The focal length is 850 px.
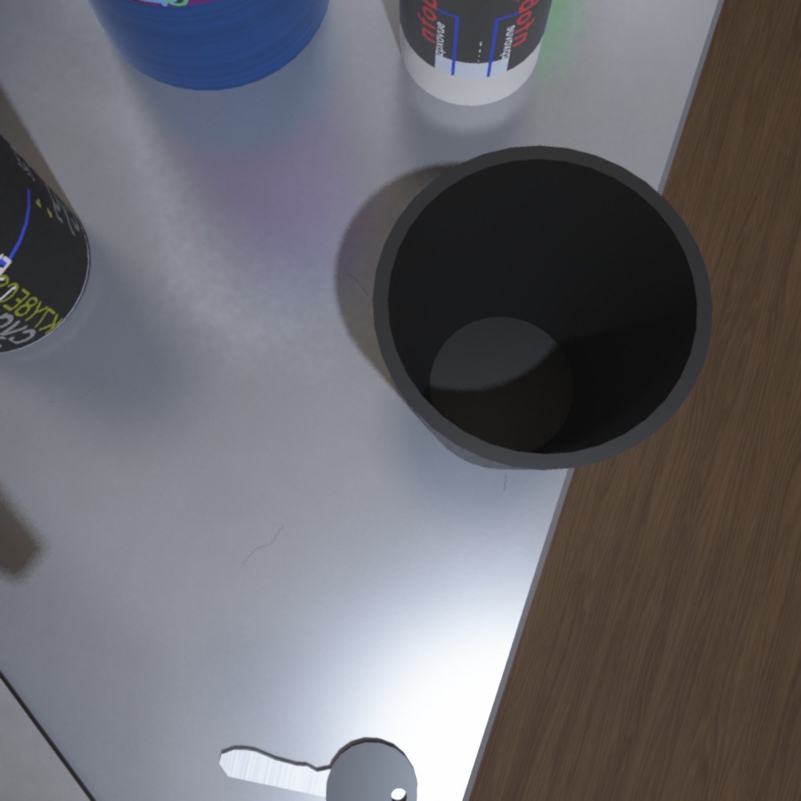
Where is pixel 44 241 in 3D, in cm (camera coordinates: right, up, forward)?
(-9.2, 4.1, 21.9)

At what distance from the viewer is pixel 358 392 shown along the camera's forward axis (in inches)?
9.60

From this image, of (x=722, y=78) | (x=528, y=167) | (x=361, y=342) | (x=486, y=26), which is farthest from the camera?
(x=722, y=78)

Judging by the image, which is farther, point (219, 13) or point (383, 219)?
point (383, 219)

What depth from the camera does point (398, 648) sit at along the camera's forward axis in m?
0.229

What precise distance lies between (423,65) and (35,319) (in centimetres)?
13.3

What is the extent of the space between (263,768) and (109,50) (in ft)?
0.718

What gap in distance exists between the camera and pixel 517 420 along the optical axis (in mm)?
238

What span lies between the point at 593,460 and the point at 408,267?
57mm

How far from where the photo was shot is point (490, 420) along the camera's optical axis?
0.238 metres

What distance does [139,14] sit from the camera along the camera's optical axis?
0.230 metres

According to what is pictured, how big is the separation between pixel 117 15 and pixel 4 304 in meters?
0.088

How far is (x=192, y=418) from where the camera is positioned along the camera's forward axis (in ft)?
0.797

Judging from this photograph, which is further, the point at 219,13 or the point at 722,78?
the point at 722,78

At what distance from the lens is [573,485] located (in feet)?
3.069

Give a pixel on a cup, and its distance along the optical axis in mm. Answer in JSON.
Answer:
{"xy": [541, 308], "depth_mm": 233}

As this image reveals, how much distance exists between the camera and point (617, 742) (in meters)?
0.881

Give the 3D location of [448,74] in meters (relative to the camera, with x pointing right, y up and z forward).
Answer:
(0.014, 0.096, 0.248)
